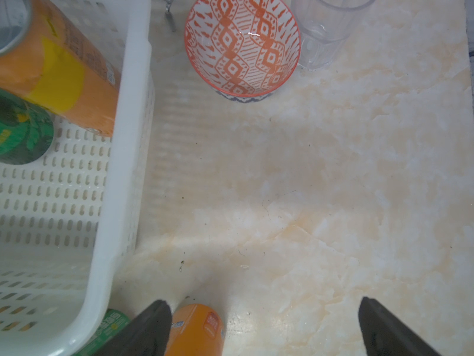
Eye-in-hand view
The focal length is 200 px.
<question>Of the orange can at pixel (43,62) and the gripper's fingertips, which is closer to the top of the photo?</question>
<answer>The orange can at pixel (43,62)</answer>
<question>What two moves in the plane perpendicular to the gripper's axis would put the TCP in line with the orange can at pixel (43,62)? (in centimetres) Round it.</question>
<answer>Left 14 cm, up 10 cm</answer>
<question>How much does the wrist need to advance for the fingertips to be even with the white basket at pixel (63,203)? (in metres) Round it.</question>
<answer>0.12 m</answer>
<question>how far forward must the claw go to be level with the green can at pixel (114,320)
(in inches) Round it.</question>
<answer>2 in</answer>
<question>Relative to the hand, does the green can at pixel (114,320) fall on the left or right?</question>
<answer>Left</answer>
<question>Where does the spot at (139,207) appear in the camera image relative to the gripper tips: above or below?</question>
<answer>Above</answer>
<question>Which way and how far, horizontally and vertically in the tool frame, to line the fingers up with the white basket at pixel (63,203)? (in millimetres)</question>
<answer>Left 221 mm, down 22 mm</answer>
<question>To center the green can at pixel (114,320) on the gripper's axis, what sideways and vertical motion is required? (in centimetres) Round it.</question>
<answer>Left 15 cm, down 11 cm</answer>
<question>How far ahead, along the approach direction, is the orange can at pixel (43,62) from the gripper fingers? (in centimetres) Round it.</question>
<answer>8 cm</answer>
